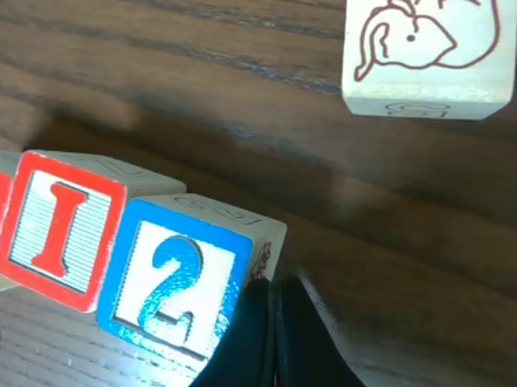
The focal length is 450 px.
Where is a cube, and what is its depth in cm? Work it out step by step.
Position in the image: (432, 0)
Opposite edges: (346, 23), (515, 32)
Span in pixels = √((515 − 346)² + (32 − 23)²) = 169 px
Actual span ≈ 2.9 cm
Depth = focal length × actual span / span in pixels = 450 × 2.9 / 169 = 7.7 cm
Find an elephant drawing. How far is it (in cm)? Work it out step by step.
Position in the image: (435, 28)
Opposite edges: (369, 15), (498, 20)
Span in pixels = √((498 − 369)² + (20 − 15)²) = 129 px
Actual span ≈ 2.2 cm
Depth = focal length × actual span / span in pixels = 450 × 2.2 / 129 = 7.7 cm
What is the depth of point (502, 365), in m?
0.100
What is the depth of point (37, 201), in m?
0.103
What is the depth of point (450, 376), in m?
0.103
